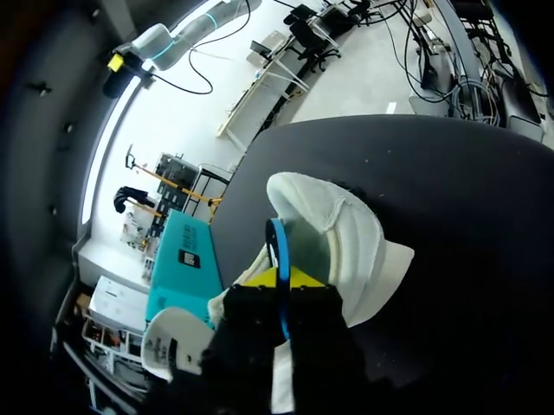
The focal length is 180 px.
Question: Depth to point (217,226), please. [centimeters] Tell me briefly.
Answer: Along the camera's viewing axis, point (217,226) is 55.1 centimeters out.

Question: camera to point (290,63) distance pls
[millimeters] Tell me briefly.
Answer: Looking through the camera, point (290,63) is about 2741 millimeters away.

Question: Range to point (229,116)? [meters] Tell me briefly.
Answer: The range from the camera to point (229,116) is 2.356 meters.

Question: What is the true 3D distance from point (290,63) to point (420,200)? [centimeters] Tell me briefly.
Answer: distance from point (290,63) to point (420,200) is roughly 374.9 centimeters

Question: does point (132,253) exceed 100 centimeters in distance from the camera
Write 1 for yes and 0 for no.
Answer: 1

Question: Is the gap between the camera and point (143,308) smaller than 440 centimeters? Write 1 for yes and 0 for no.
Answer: 1

